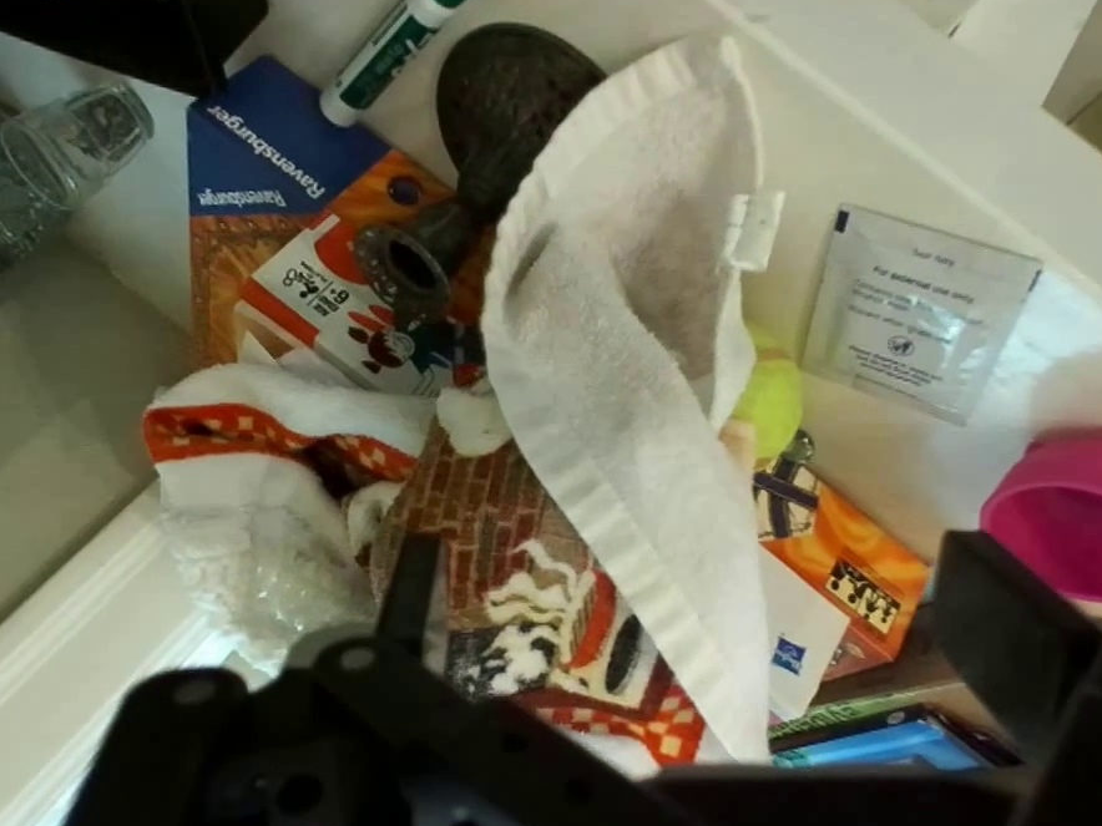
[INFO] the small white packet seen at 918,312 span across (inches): 2.5
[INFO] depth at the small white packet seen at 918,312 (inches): 12.3
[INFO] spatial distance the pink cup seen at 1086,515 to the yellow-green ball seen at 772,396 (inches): 4.5
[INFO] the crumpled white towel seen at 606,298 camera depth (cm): 28.3
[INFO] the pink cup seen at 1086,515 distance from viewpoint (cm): 31.9
